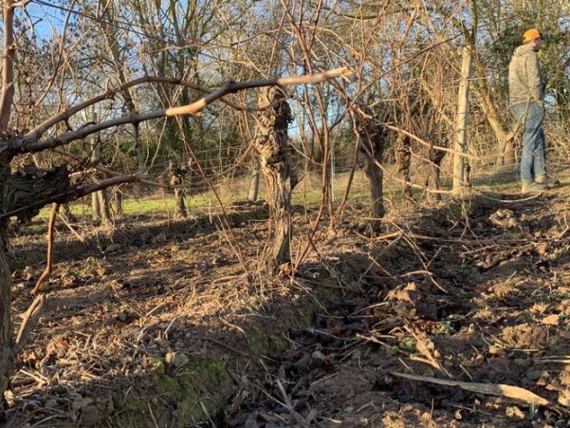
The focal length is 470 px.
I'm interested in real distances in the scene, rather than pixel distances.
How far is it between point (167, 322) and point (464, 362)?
1.76 metres

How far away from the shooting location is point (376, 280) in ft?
13.9

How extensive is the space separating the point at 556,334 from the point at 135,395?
2381mm

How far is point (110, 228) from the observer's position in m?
6.77

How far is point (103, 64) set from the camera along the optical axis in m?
6.60

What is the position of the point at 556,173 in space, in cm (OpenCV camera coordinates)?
(539, -81, 978)

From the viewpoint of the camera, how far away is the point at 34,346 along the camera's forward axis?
3.01m

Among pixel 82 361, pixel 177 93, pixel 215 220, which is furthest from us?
pixel 215 220

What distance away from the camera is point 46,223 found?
7416mm

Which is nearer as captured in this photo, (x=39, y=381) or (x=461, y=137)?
(x=39, y=381)

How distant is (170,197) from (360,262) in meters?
5.67

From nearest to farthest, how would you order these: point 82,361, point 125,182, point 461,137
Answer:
point 125,182 < point 82,361 < point 461,137

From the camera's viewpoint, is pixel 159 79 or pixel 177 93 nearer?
pixel 159 79

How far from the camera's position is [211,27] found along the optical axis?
1052cm

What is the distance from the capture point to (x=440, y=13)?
6.02 metres

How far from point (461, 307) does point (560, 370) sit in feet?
3.28

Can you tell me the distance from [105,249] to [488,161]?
7607 mm

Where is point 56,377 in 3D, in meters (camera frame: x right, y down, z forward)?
(-1.10, 0.79, 2.19)

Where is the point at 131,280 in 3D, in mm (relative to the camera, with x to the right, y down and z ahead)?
(-1606, 693, 4794)

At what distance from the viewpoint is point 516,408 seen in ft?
7.29

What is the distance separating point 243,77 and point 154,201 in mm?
7526

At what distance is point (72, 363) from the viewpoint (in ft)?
7.71

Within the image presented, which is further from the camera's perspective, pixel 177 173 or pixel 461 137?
pixel 461 137
